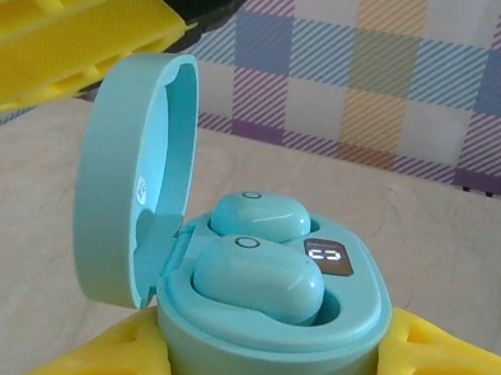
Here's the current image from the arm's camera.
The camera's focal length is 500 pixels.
To pass between the lid and the earbud @ (248, 272) without going around either, which side of the lid should the fingers skim past, right or left? Right
To guide a person at the camera from the lid to the earbud @ (248, 272), do I say go left or right? Right
Suppose the image is rotated 180 degrees. Which of the earbud @ (248, 272) or the lid would end up nearer the bottom edge? The lid
In a y-up frame laid over the photo, is the y component of the offset vector from the lid toward the earbud @ (248, 272) negative or positive? Negative
